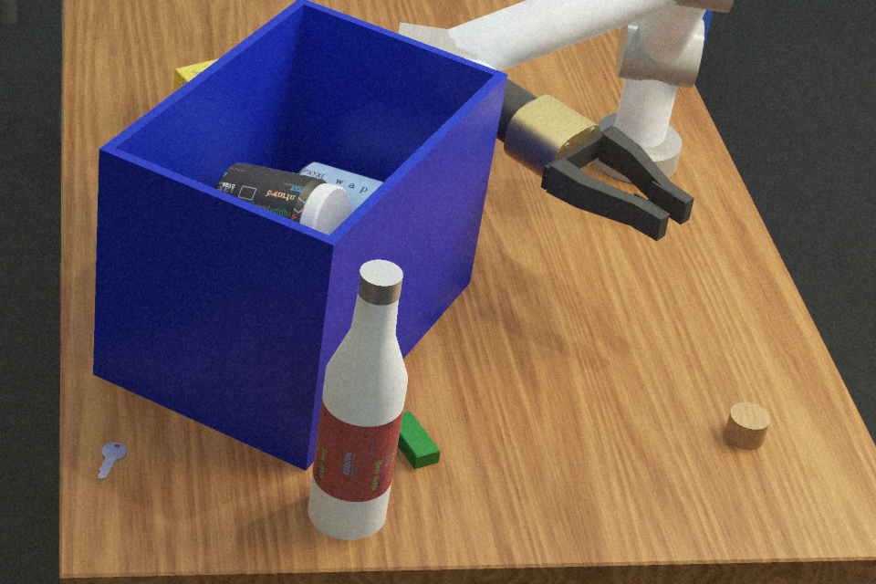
how far between the spot at pixel column 207, row 46 and the spot at pixel column 198, row 127
In meters, please. Leave out the unit. -> 0.47
How far away does the bottle @ column 360, row 413 sit from the point where this was shot? In meters, please. Leave out the unit. -> 1.30
Could you work out the distance between the spot at pixel column 273, row 395 and the bottle @ column 360, row 413? In meters, please. Leave out the unit. -> 0.13
